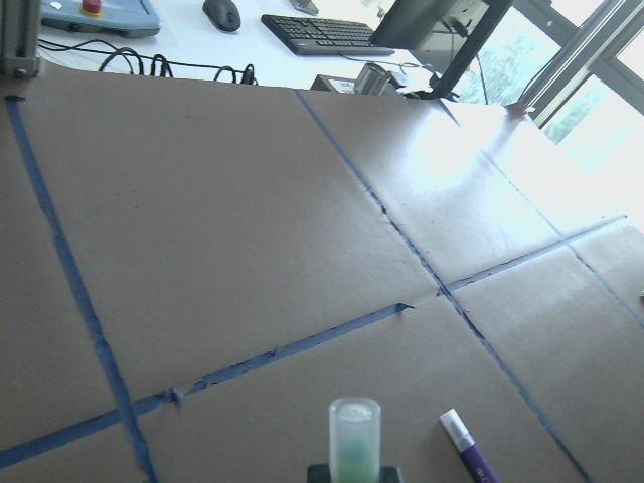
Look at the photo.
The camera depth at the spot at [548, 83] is 46.6 inches.
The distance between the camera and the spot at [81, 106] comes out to 19.7 inches.
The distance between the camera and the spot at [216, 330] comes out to 15.7 inches.
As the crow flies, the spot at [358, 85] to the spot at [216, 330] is 26.5 inches.
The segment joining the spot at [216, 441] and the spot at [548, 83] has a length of 47.2 inches.
